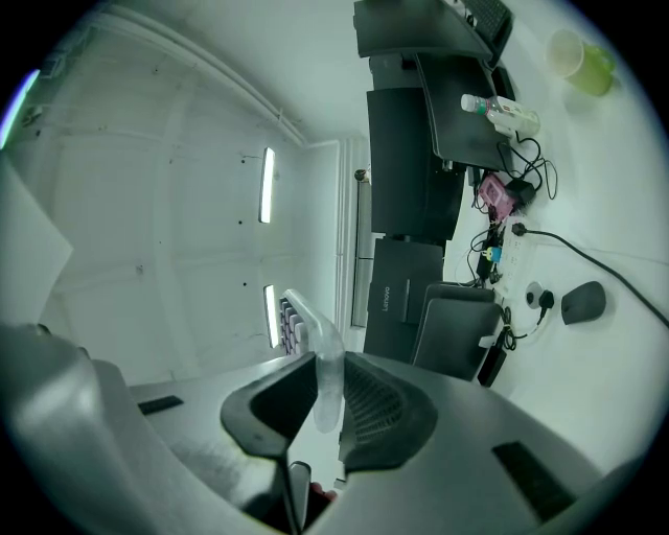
How much more distant than the point at (379, 243) is the point at (290, 159)? I need it in metres. Digits only.
2.23

Are the camera and the point at (361, 339) separated by more than 7 metres?
No.

Please tell me the depth of the point at (291, 320) as seen from the camera. I need it in metres. Digits only.
0.14

Depth of the point at (215, 278) from the viewer? I need it in metres. Digits only.
2.05

Distance of the point at (456, 168) relative to the point at (361, 339)? I need it in metres. Digits only.
3.70

What distance separates the point at (456, 168) from the camera? I need it in metres. Digits only.
0.42

Distance from the point at (291, 320) to the point at (339, 234)? I need it in metres. Digits only.
2.89

